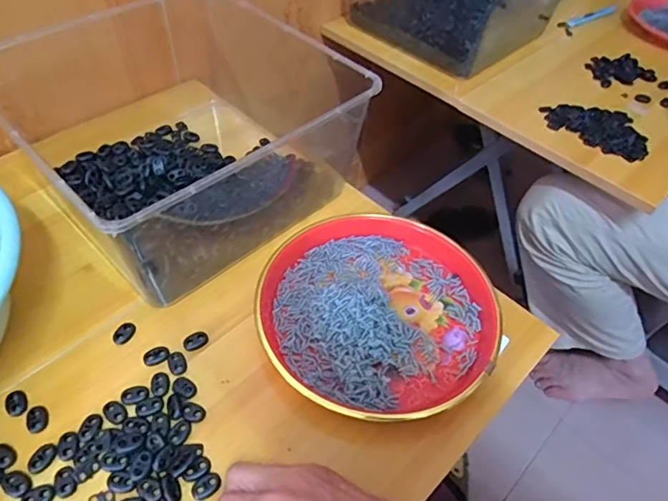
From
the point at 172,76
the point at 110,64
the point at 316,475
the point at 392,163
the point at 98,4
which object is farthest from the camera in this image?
the point at 392,163

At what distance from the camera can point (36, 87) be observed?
56.4cm

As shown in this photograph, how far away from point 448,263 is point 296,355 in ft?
0.603

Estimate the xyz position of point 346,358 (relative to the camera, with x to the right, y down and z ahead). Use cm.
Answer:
(1.1, 9.3, 43.8)

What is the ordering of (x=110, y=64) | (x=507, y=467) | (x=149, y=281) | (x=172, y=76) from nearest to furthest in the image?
(x=149, y=281) → (x=110, y=64) → (x=172, y=76) → (x=507, y=467)

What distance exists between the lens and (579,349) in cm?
87.3

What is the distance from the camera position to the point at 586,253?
69.7 cm

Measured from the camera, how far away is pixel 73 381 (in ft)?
1.382

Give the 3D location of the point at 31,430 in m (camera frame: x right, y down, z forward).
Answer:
(-0.233, 0.139, 0.390)

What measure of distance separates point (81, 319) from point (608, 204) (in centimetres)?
63.7

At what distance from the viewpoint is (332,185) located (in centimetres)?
58.2

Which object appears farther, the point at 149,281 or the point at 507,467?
the point at 507,467

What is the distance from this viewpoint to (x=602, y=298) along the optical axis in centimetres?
73.4

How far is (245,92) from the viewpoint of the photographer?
79.0 cm

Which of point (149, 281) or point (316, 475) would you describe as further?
point (149, 281)

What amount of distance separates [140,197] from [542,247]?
1.771 ft

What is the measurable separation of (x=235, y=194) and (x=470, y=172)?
1.908 feet

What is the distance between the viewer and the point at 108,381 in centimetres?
42.1

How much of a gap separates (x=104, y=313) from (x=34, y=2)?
32.1 centimetres

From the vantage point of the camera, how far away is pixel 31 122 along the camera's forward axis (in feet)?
1.886

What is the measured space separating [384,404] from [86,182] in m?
0.387

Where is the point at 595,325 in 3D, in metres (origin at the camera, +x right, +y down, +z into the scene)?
(0.407, 0.116, 0.786)

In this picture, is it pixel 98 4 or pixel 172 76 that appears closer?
pixel 98 4
